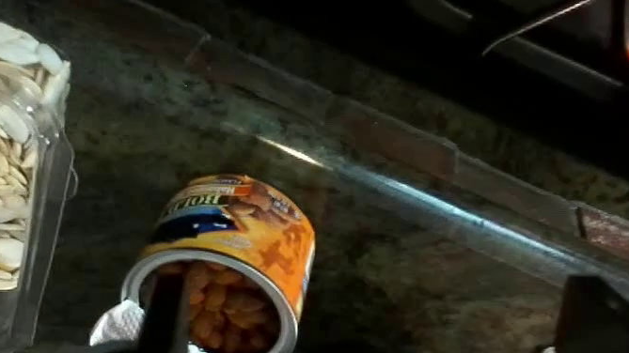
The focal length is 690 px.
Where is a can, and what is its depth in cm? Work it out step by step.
Pixel: (232, 223)
Endpoints: (159, 217), (302, 310)
Apparent span = √((302 - 159)² + (310 - 217)²) = 171 px
Physical span ≈ 8.1 cm
Depth = focal length × physical span / apparent span = 690 × 8.1 / 171 = 32.7 cm
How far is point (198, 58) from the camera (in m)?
0.464
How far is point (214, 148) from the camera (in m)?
0.340
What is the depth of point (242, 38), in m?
0.487
